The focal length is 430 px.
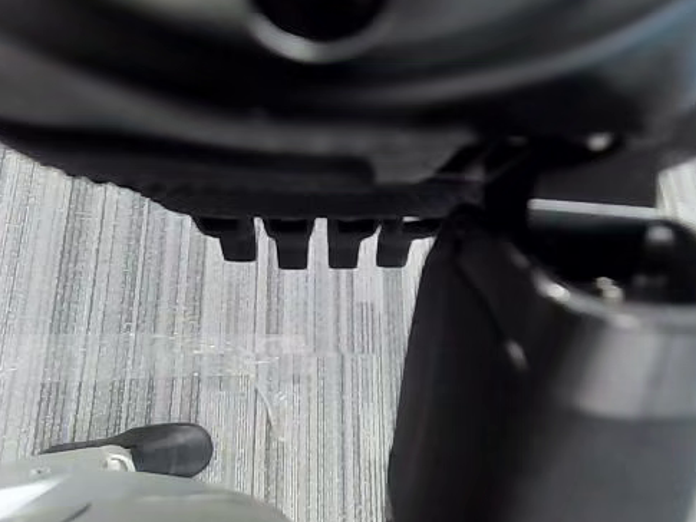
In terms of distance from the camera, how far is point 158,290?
55.9 cm

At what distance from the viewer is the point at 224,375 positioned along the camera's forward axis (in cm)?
56.1

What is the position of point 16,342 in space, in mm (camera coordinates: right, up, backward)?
(-407, -99, -497)

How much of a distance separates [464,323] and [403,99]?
0.026m

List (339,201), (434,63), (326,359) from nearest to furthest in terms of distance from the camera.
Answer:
(434,63) → (339,201) → (326,359)

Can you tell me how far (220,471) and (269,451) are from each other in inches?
2.64

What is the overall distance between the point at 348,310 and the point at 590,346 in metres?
0.601

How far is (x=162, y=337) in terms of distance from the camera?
54.7 cm

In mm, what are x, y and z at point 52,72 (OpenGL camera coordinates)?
(-31, 20, -44)

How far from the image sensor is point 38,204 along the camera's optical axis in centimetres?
54.1

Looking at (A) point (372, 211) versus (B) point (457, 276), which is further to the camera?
(A) point (372, 211)

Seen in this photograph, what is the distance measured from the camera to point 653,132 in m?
0.054

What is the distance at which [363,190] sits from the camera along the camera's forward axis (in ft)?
0.220

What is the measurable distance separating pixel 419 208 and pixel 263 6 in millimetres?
38

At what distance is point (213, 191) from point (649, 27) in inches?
2.24

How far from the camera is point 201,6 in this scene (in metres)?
0.042

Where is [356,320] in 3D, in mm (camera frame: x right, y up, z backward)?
(12, -90, -636)

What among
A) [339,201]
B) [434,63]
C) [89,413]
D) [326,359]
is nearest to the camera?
[434,63]

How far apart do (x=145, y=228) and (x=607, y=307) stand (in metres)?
0.614

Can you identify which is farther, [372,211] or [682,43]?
[372,211]

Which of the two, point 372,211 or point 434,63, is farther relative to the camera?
point 372,211

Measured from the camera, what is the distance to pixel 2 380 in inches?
19.00

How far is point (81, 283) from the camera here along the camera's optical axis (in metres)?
0.533
